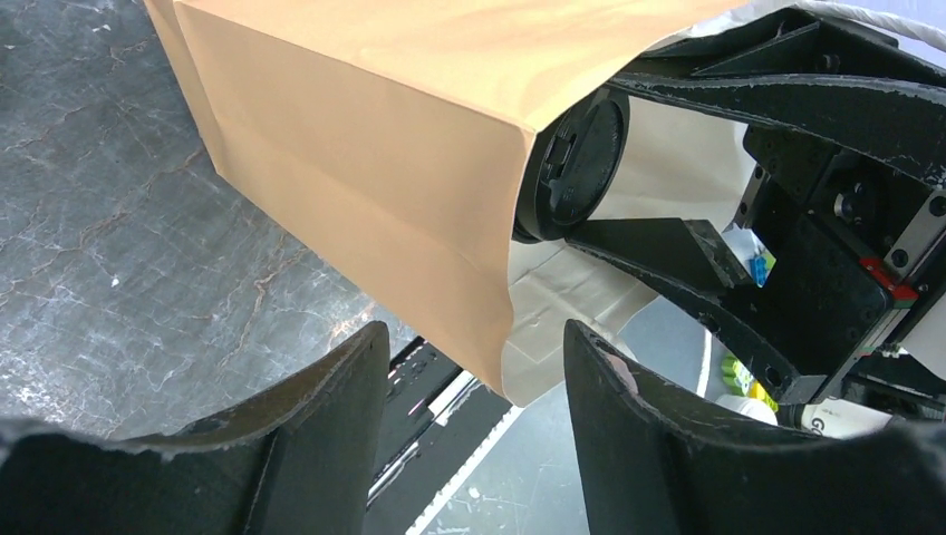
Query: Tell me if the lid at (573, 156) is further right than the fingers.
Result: Yes.
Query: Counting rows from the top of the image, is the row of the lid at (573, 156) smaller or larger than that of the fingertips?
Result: Smaller.
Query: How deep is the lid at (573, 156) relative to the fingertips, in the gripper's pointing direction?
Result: 8.9 centimeters.
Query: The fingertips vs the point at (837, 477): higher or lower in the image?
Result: Higher.
